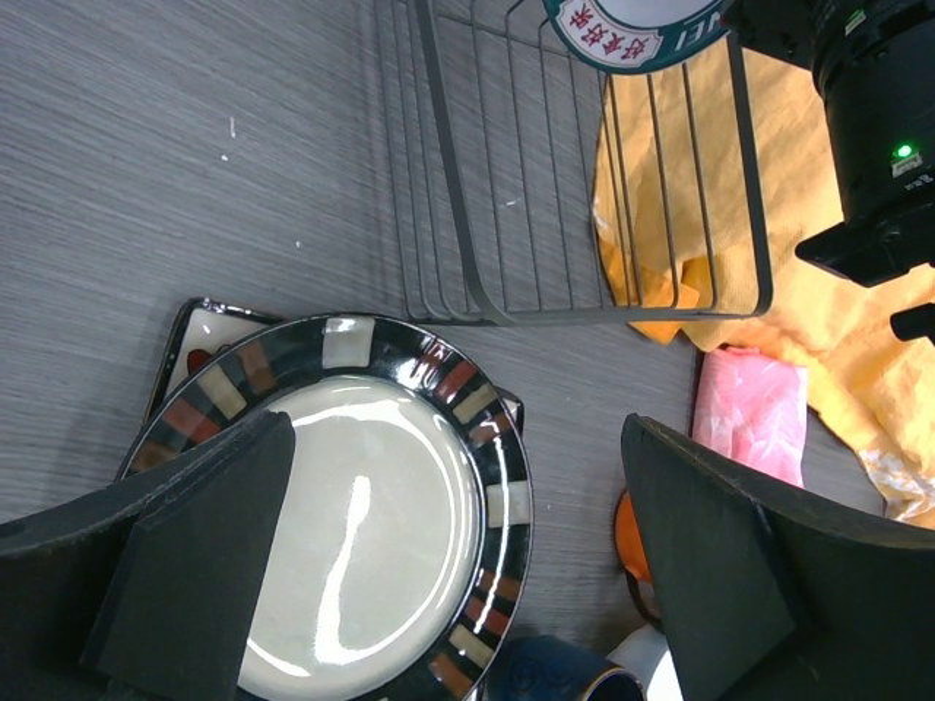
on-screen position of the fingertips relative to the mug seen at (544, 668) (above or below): above
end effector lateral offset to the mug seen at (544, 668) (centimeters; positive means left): -4.8
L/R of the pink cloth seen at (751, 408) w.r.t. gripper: right
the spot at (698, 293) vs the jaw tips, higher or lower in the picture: higher
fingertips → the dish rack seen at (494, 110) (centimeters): 31.6
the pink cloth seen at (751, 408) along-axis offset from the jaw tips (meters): 0.199
